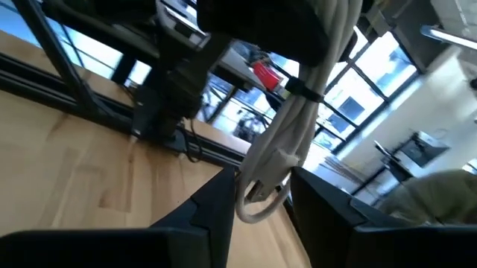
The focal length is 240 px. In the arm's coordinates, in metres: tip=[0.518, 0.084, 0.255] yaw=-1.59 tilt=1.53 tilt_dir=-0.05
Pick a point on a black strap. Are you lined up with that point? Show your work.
Black strap: pixel (295, 86)
Where the gripper would land if it went straight down: (266, 174)
Offset right in the image ≈ -0.013 m (as if seen from straight overhead; perspective puts the point's pixel right of the landing spot)
Offset up in the image ≈ 0.003 m
Image right, in the arm's axes = (cos(yaw), sin(yaw)) = (cos(-1.59), sin(-1.59)) = (-0.019, -1.000)
Image up, in the arm's axes = (-sin(yaw), cos(yaw)) = (1.000, -0.019)
Move = offset right × image right + offset up × image up = -0.013 × (-0.019, -1.000) + 0.003 × (1.000, -0.019) = (0.003, 0.013) m
Goal = tip + move = (0.518, 0.084) + (0.003, 0.013) = (0.521, 0.097) m
Distance to move = √(0.003² + 0.013²) = 0.013 m
Lined up (within 0.02 m)? 0.013 < 0.02, so yes
